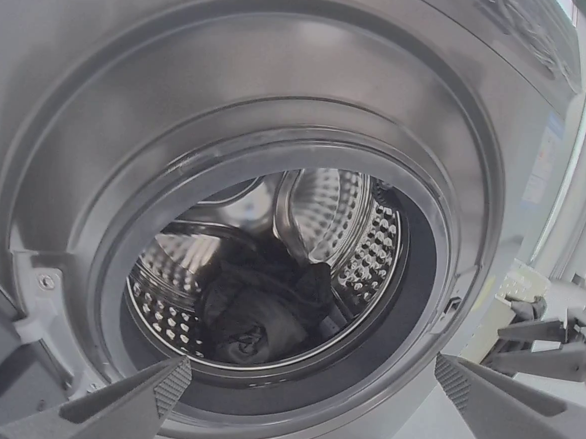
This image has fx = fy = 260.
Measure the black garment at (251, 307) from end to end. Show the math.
True size ~ 24.5 cm
Endpoints: (201, 319), (331, 289)
Size in the image = sqrt((331 - 201)**2 + (319 - 289)**2) = 133 px
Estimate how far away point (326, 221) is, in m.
0.543
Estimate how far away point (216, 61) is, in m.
0.107
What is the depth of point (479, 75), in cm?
14.8
